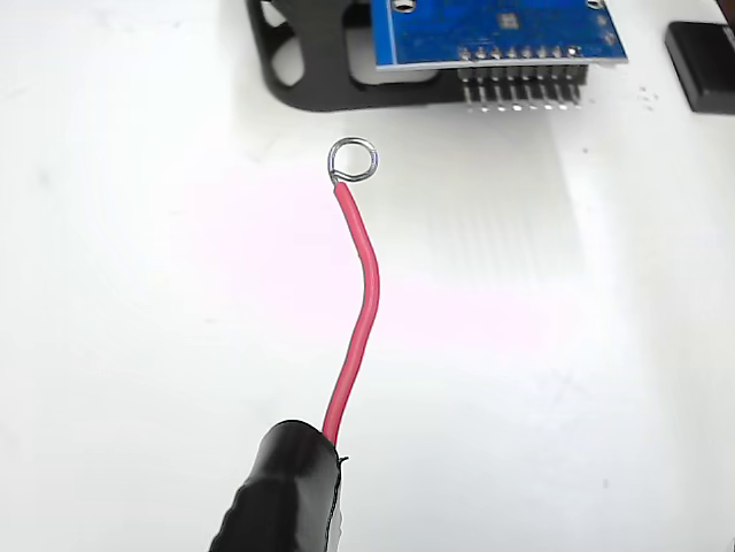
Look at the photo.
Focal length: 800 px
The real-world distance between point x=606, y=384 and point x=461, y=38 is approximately 0.134 m.
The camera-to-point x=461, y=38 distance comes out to 0.261 m.
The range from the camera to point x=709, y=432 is 0.265 m.
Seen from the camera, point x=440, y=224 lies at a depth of 0.316 m.
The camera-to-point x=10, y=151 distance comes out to 0.354 m.
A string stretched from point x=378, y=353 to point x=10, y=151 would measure 0.219 m.
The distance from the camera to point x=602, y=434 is 0.269 m.
